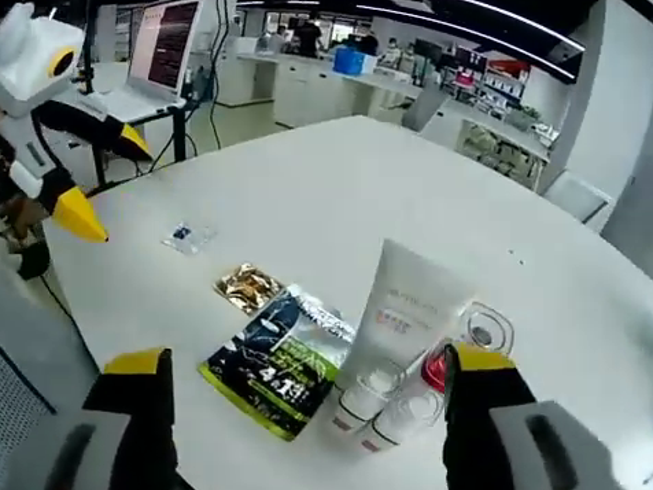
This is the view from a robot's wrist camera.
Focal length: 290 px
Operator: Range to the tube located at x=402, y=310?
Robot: Approximately 16.1 centimetres.
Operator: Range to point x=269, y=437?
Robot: Approximately 21.4 centimetres.
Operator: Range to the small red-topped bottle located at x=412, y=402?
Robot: Approximately 14.8 centimetres.
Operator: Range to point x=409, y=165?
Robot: Approximately 76.9 centimetres.
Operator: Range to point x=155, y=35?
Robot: Approximately 46.1 centimetres.
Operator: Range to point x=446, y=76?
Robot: Approximately 412.3 centimetres.
